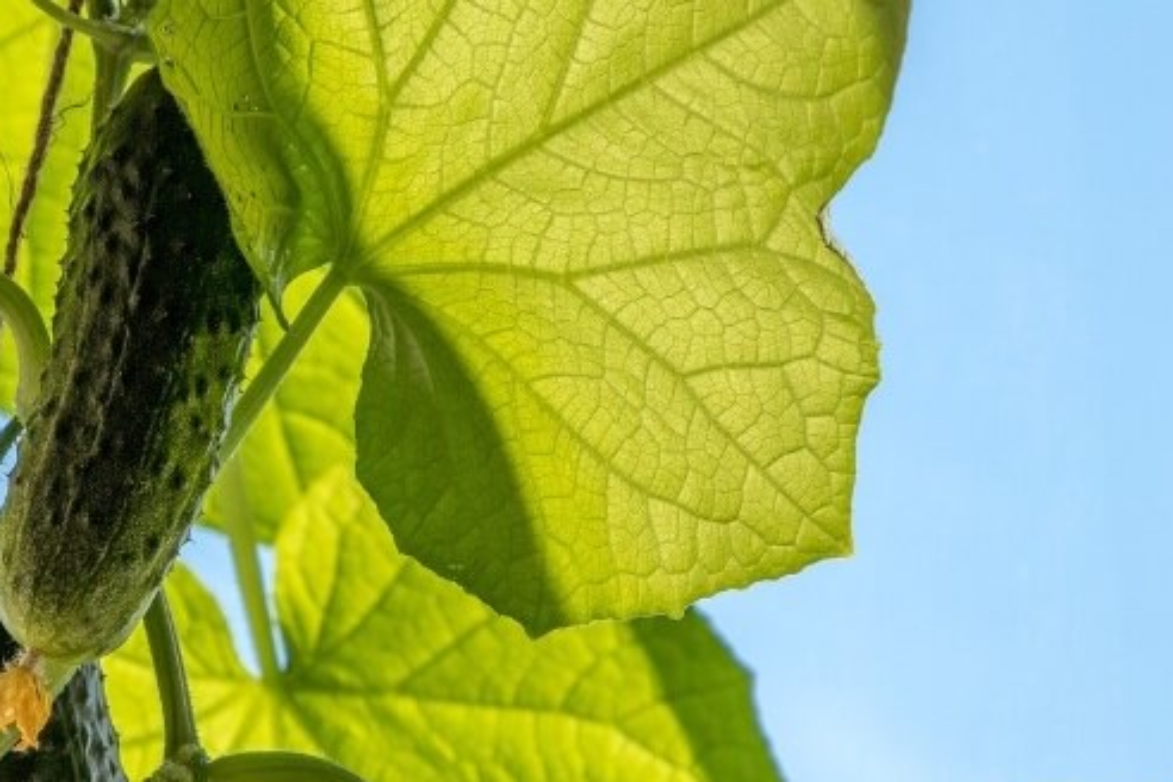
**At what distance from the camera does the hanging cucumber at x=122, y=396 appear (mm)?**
551 mm.

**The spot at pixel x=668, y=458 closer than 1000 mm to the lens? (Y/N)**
Y.

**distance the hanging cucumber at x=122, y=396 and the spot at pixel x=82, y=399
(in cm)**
0.7 cm.

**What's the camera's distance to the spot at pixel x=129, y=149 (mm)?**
567 mm.

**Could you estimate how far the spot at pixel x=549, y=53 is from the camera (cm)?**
57.3 cm.

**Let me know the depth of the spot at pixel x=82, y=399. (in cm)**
55.4 cm.

